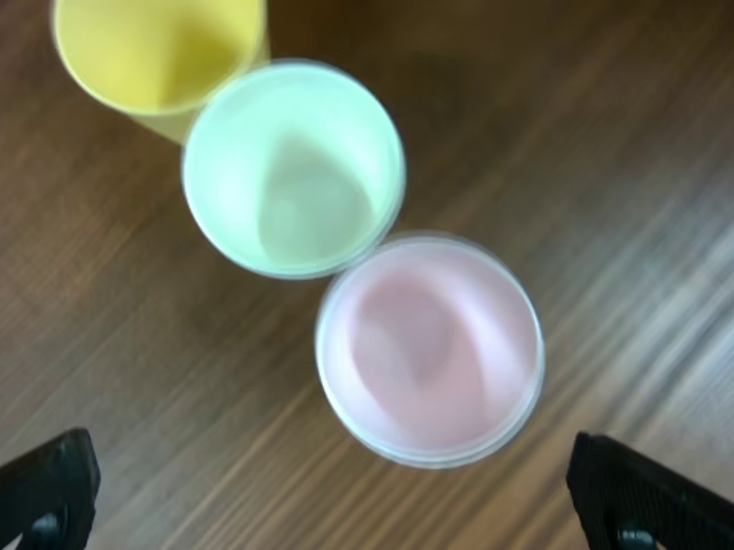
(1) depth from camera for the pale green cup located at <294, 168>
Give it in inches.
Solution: The pale green cup located at <294, 168> sits about 9.9 inches away.
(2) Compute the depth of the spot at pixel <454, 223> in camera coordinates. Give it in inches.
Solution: Roughly 10.2 inches.
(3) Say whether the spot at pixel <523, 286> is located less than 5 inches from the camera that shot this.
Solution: No.
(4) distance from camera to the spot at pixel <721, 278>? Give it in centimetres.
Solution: Depth: 25.8 centimetres.
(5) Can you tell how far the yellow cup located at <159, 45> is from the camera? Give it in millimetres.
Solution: Around 232 millimetres.
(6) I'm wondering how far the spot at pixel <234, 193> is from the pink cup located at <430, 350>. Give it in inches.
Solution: That's roughly 4.8 inches.
